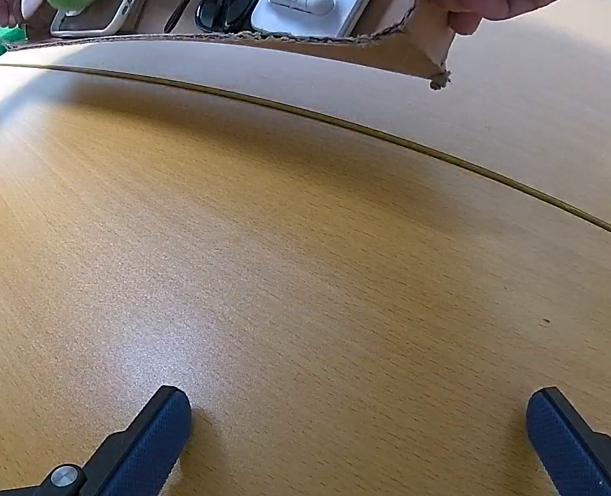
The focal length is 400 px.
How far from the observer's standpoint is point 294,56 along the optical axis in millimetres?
274

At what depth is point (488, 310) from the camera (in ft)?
0.421

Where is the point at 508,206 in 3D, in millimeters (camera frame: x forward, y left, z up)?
(158, -87, 19)

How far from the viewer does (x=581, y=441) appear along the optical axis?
0.227 feet

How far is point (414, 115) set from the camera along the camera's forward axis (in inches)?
8.12

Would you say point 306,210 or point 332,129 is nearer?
point 306,210

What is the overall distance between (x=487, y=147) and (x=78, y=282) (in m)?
0.206

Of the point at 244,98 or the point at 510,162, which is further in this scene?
the point at 244,98

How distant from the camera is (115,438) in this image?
0.269 ft

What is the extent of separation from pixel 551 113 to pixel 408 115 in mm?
96

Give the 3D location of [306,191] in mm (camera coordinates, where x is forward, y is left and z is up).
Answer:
(176, 0, 25)

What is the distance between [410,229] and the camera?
155 millimetres

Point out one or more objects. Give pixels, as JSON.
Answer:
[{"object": "phone case", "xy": [104, 10]}, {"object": "shallow cardboard tray", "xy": [418, 52]}]

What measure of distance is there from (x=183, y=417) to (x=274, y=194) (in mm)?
103

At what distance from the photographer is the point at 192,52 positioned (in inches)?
11.83

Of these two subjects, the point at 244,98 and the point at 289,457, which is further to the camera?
the point at 244,98

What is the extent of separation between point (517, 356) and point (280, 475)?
0.278ft

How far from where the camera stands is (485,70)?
244mm
